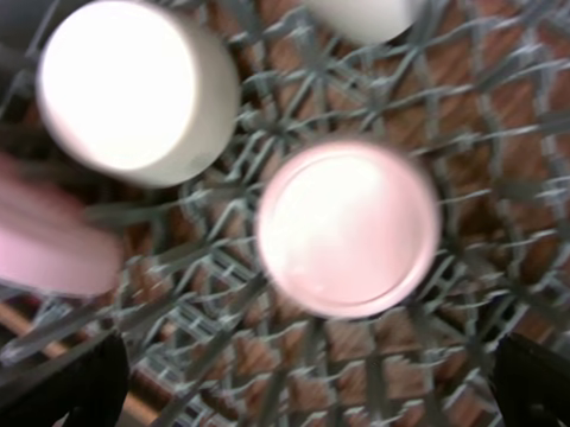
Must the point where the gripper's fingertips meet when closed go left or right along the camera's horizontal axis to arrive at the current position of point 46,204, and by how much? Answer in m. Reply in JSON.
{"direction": "left", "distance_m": 0.139}

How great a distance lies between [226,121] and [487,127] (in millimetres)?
182

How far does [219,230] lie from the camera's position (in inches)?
12.24

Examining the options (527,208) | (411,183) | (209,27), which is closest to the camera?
(411,183)

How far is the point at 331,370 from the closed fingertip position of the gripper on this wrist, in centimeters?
22.4

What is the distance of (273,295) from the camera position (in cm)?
30.7

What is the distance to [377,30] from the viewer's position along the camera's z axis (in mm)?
209

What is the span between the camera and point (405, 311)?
11.30 inches

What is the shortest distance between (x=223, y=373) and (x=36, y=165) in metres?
0.20

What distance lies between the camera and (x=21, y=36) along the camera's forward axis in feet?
1.01

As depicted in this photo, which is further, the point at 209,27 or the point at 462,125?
the point at 209,27

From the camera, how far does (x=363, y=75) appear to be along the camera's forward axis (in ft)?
0.91

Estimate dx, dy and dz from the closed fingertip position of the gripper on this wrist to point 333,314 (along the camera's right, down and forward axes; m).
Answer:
(0.021, 0.022, 0.118)

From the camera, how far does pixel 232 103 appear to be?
9.31 inches

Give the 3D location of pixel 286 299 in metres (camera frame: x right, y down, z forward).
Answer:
(0.002, 0.068, 0.306)

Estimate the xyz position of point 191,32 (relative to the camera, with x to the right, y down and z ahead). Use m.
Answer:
(-0.052, -0.102, 0.219)

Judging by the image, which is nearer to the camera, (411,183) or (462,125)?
(411,183)

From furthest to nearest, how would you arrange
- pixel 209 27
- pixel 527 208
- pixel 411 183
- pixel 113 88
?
1. pixel 209 27
2. pixel 527 208
3. pixel 113 88
4. pixel 411 183

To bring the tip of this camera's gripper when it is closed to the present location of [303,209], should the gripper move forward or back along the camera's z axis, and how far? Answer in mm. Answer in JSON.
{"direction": "forward", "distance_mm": 110}

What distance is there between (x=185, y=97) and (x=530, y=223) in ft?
0.80

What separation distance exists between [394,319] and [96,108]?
0.25 m

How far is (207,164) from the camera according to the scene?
0.860ft

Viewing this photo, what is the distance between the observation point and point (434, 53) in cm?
26.7

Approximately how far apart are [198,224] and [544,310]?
263 mm

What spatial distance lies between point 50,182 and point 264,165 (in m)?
0.15

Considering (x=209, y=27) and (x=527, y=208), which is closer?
(x=527, y=208)

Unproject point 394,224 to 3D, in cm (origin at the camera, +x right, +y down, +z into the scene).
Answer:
(5.8, 0.6, 19.9)
